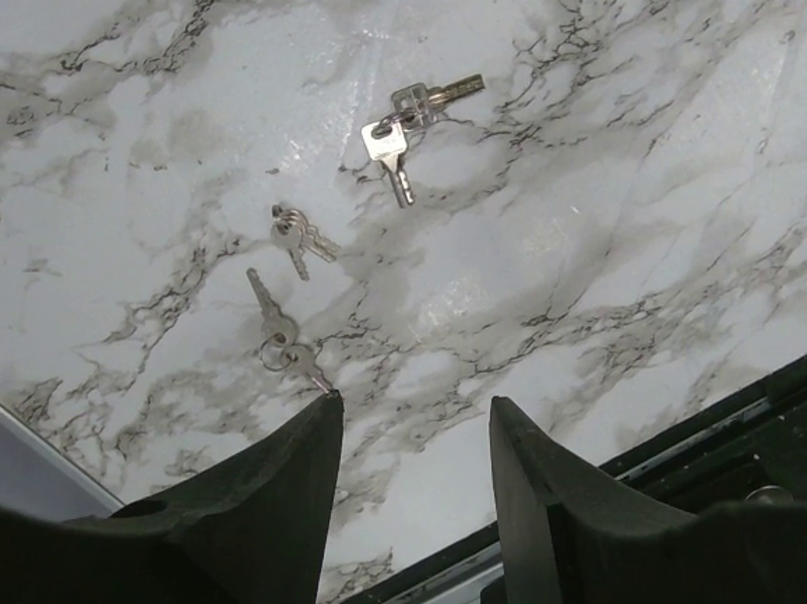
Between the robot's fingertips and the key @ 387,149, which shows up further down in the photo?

The robot's fingertips are further down in the photo.

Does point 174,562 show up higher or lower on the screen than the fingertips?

Point 174,562 is lower in the photo.

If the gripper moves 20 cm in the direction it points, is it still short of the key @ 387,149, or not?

Nope.

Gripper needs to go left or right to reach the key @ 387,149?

Hmm, left.

